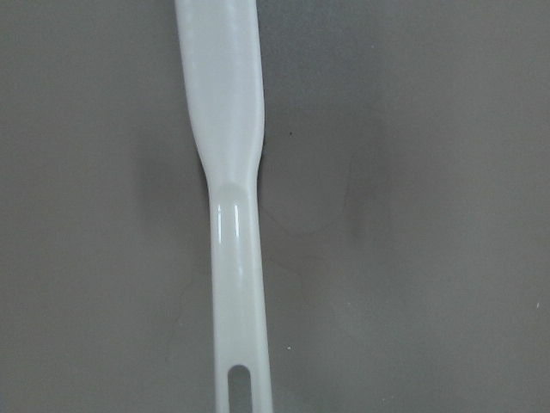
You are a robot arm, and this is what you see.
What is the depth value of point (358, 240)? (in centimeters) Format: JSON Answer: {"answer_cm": 25.6}
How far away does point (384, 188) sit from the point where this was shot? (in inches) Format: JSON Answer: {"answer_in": 9.9}
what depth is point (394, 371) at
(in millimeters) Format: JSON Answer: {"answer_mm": 263}
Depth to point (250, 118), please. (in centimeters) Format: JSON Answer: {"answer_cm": 22.8}
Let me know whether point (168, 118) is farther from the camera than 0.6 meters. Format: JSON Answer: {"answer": false}
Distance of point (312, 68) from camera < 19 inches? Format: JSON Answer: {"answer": true}
